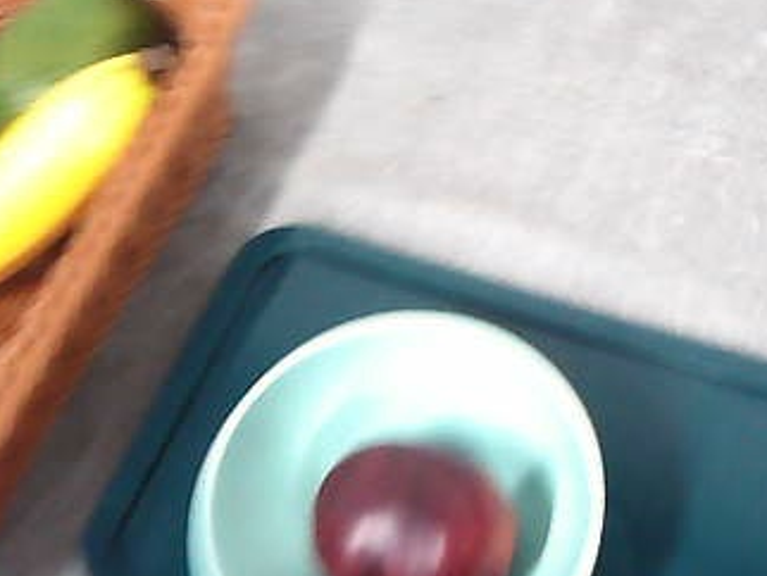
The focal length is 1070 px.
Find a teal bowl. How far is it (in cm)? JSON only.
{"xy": [260, 479], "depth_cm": 34.0}
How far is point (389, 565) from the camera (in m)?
0.307
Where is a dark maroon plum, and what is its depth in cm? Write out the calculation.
Location: (415, 529)
Edge pixels: (312, 523), (516, 540)
Size in pixels = √((516 − 312)² + (540 − 523)²) = 205 px
Real size ≈ 6.1 cm
Depth = focal length × real size / size in pixels = 1070 × 6.1 / 205 = 31.8 cm
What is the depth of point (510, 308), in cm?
38.6
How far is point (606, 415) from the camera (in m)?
0.365
